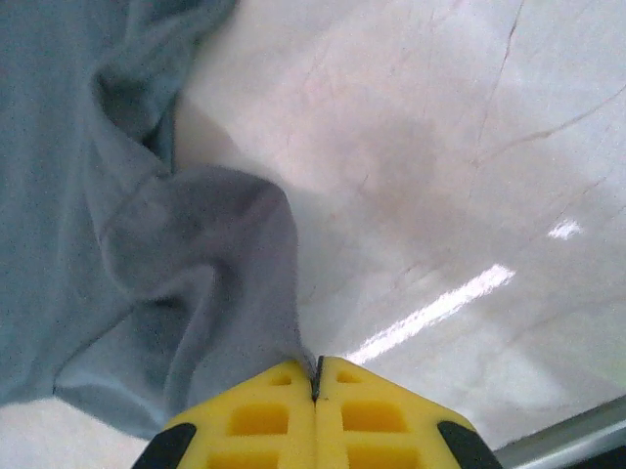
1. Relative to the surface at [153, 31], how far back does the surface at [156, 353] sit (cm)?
3.1
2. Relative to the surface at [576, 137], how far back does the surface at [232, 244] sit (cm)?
3.5
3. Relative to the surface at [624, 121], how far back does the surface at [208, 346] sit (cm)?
3.8
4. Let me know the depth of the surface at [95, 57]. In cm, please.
18.4
